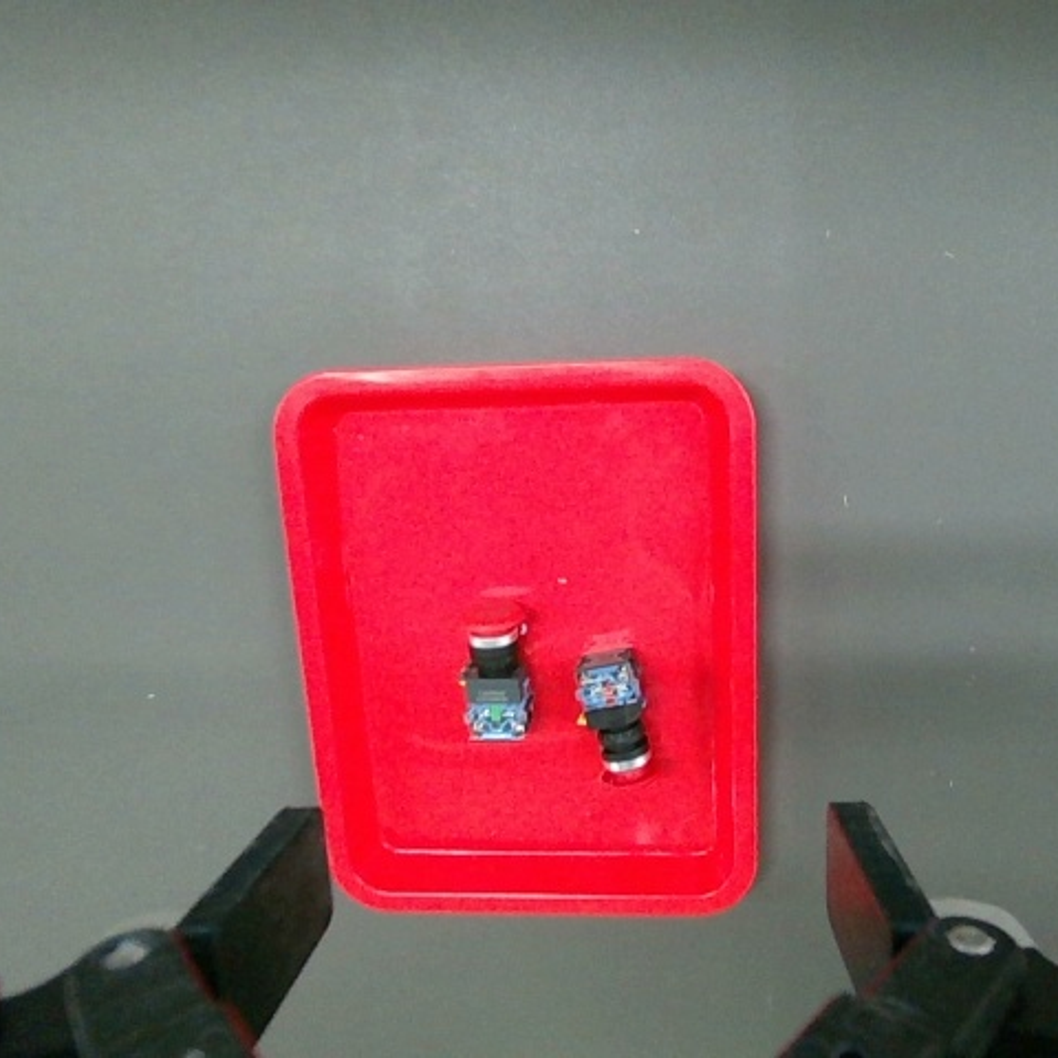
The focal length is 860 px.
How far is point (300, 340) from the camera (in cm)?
49.0
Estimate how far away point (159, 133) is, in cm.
47.0
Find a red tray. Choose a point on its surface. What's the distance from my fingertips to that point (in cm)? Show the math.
Where the fingertips would meet: pixel (581, 861), depth ≈ 16.4 cm
Red tray: pixel (576, 490), depth ≈ 49.8 cm
Ahead = object depth − fingertip depth = 49.8 − 16.4 = 33.4 cm
Right of the fingertips ≈ -2.4 cm
Down from the fingertips ≈ -9.0 cm
Straight-line distance = √(ahead² + right² + down²) = √(33.4² + (-2.4)² + (-9.0)²) = 34.7 cm
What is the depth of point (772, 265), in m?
0.465
